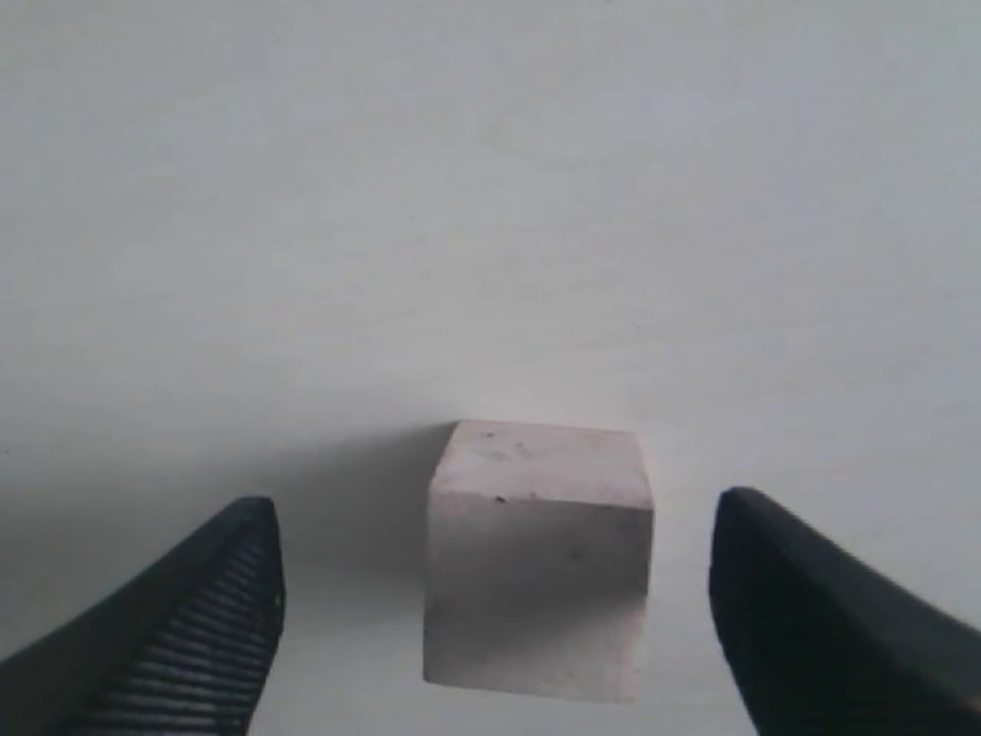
Q: How far to go forward till I'm level with the smallest cube?
A: 1.1 centimeters
Q: Tell me the up/down offset of the smallest cube relative to the end effector's line of sight in the wrist image.
A: down by 1.0 centimeters
